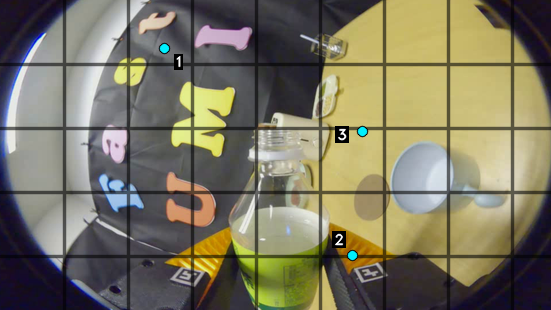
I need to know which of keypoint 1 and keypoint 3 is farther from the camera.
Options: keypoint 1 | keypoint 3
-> keypoint 1
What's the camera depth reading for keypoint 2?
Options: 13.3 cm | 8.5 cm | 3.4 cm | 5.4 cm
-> 8.5 cm
